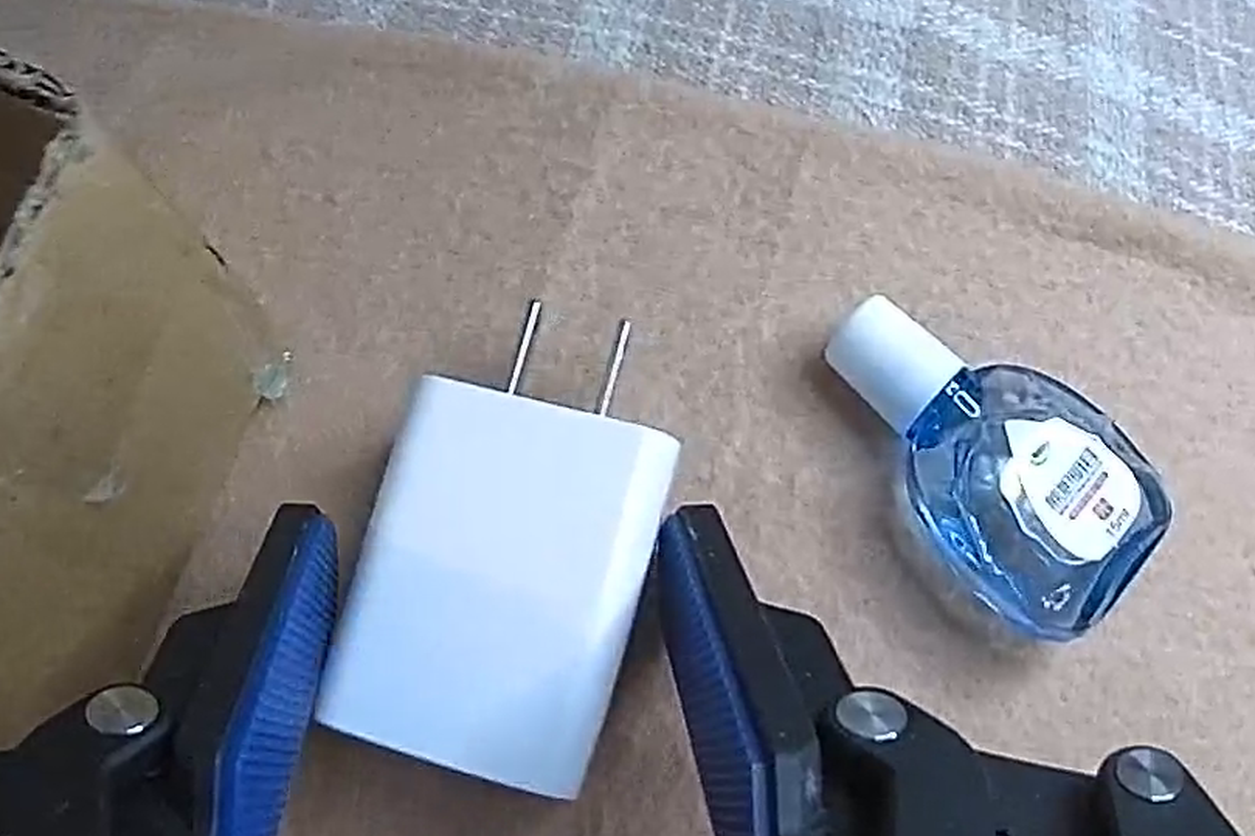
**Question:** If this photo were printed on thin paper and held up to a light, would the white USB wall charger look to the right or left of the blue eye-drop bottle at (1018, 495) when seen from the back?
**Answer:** right

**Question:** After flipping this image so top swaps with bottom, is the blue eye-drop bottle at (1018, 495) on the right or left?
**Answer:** right

